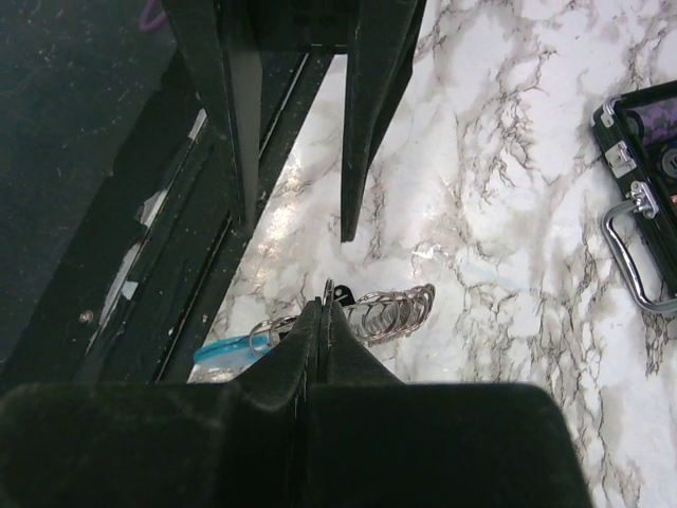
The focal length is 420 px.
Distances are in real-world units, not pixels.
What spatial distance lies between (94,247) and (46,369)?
11.2 cm

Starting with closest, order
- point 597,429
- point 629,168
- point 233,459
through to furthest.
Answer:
point 233,459 < point 597,429 < point 629,168

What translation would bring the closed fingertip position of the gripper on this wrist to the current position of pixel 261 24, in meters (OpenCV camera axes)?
(-0.024, -0.107, 0.006)

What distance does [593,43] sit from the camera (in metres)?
0.450

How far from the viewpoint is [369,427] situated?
32 millimetres

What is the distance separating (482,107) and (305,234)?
0.227 metres

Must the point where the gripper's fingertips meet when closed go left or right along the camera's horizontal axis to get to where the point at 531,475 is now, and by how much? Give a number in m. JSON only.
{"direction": "right", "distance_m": 0.020}

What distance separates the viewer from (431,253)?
1.270 ft

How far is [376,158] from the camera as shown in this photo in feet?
1.344

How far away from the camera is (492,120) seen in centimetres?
42.3

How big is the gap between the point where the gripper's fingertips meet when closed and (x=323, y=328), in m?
0.032

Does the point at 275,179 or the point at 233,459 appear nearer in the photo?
the point at 233,459

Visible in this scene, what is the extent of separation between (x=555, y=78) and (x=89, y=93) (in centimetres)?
48.6

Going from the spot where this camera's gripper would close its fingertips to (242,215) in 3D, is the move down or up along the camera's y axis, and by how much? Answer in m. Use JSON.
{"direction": "up", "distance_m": 0.034}

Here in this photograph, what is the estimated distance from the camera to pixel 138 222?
38.5 cm

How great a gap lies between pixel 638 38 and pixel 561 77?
0.349ft

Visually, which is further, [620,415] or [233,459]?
[620,415]

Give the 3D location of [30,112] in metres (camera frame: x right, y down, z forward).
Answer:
(-0.312, -0.144, 0.412)

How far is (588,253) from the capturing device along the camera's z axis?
0.390m

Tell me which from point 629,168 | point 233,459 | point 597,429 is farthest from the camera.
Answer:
point 629,168

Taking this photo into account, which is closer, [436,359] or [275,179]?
[436,359]

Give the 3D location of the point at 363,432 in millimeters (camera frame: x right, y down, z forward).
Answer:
(2, 14, 32)

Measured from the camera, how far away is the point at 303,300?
1.226 feet

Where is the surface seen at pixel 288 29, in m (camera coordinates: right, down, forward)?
(-0.020, -0.086, 0.157)

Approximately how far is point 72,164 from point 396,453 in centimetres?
46.5

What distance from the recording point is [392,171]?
40.7 cm

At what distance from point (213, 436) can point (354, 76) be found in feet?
0.354
